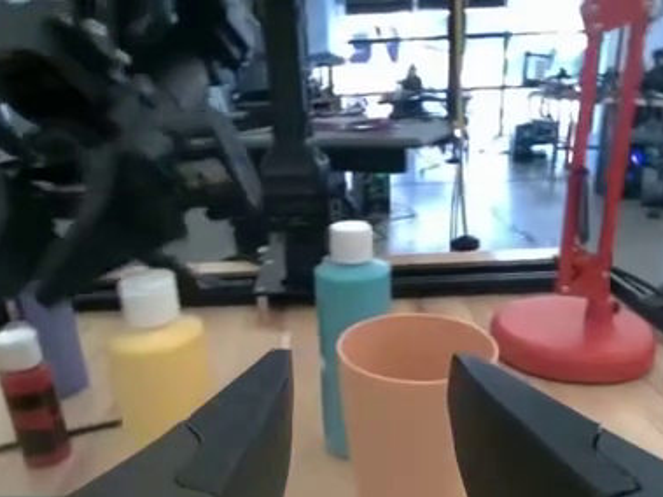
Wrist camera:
> In this picture, the orange cup is left of the gripper or right?
Right
> So how far away from us is the orange cup in this picture? Measure in inches.
10.0 inches
